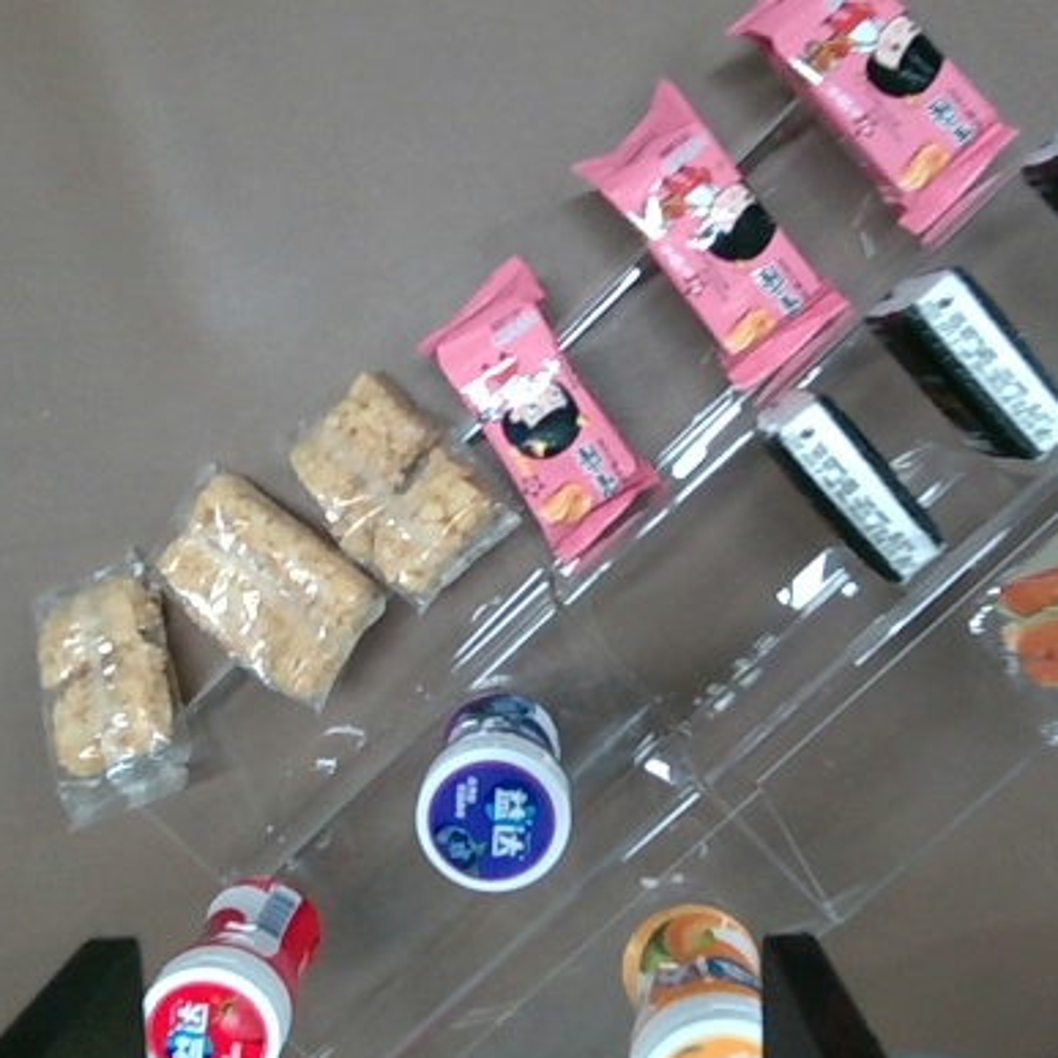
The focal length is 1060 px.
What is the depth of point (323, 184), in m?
0.504
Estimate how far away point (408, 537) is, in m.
0.475
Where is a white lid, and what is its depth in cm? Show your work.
Position in the image: (496, 753)
Opposite edges: (493, 734), (493, 889)
Apparent size = 889 - 734 = 155 px
Physical size ~ 5.7 cm
Distance = focal length * physical size / apparent size = 1060 * 5.7 / 155 = 39.0 cm
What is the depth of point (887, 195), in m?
0.451
